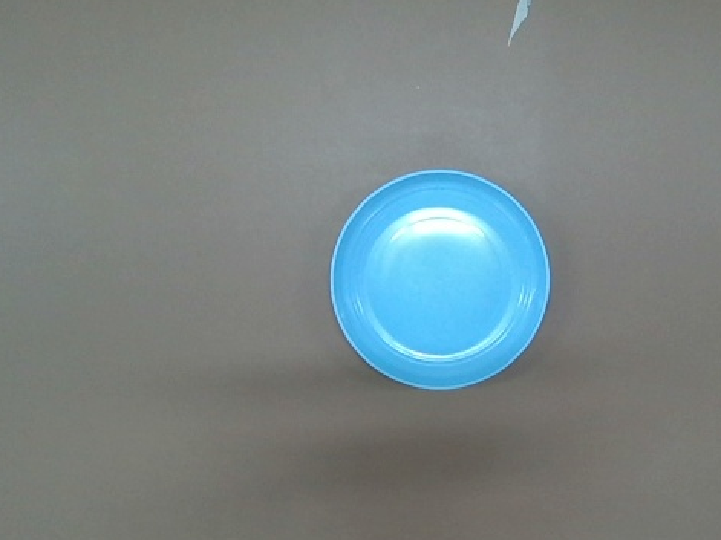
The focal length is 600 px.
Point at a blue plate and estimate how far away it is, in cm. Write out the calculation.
Position in the image: (441, 257)
Edge pixels: (440, 170), (440, 389)
Size in pixels = 389 - 170 = 219 px
Real size ~ 20.0 cm
Distance from the camera = focal length * real size / size in pixels = 600 * 20.0 / 219 = 54.8 cm
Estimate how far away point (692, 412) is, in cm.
58.9
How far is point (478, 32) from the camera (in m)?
0.524
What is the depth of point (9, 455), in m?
0.583
